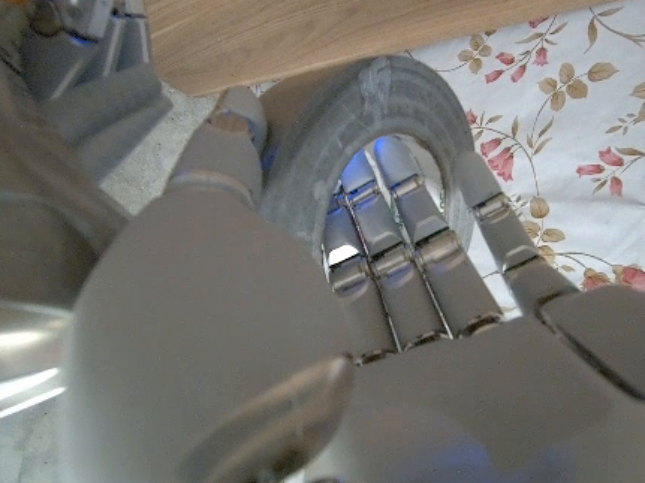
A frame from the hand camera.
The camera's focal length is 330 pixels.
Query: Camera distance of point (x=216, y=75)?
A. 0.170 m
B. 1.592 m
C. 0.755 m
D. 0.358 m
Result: C
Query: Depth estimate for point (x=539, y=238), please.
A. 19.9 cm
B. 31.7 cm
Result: B
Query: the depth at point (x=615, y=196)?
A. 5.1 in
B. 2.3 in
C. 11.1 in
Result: C
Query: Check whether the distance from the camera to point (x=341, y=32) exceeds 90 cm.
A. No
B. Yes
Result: A
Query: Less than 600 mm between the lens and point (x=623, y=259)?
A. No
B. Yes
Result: B
